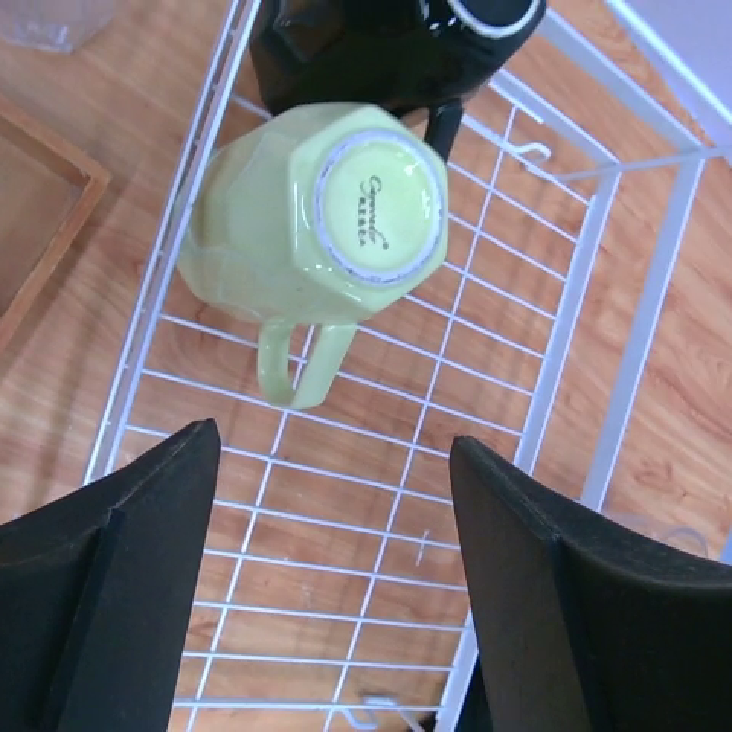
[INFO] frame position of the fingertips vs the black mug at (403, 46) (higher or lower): lower
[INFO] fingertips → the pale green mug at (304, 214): 7.2cm
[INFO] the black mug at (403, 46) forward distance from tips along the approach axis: 13.4cm
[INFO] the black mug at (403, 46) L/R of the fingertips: right
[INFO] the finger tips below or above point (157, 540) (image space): above
